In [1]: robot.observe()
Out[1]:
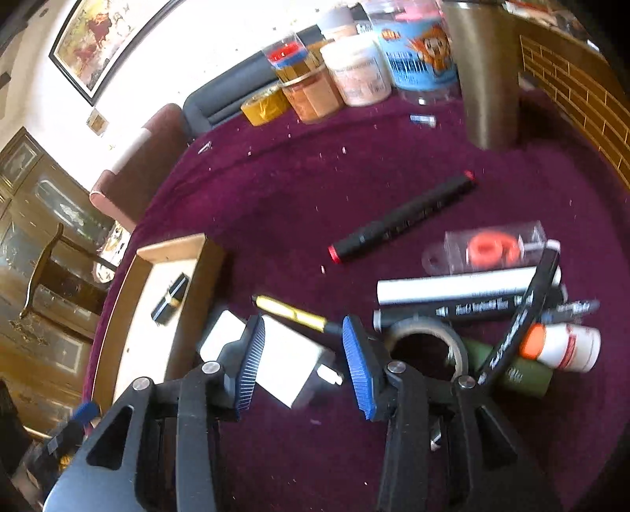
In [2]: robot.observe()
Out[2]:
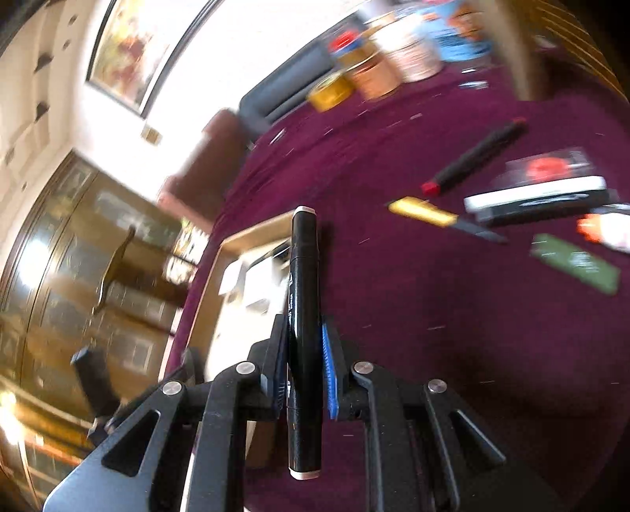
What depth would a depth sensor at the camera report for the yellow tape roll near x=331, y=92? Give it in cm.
45.6
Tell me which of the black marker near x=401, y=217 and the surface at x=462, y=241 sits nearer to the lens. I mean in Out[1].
surface at x=462, y=241
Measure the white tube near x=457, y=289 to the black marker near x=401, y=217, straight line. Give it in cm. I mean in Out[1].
7.8
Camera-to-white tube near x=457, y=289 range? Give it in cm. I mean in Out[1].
13.1
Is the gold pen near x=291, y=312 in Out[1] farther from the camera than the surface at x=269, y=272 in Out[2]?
no
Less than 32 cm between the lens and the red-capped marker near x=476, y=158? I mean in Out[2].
yes
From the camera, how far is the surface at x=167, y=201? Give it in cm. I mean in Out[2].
128.1
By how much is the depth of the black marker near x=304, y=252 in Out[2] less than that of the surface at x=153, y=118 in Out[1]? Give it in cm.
116.0
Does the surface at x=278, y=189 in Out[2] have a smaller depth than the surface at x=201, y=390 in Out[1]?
no
